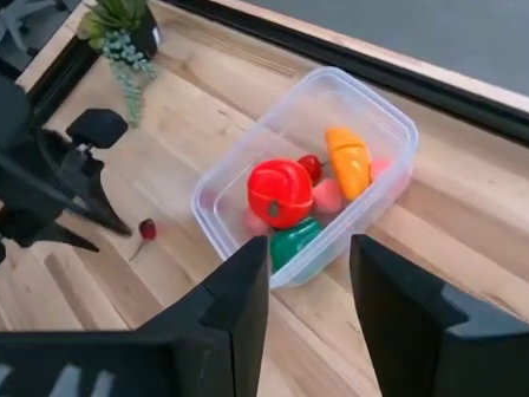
width of the red tomato at [279, 183], in centimeters?
5.3 centimeters.
Estimate the distance from the camera to the dark red fruit at [148, 232]. I need it in centimeters.
43.9 centimeters.
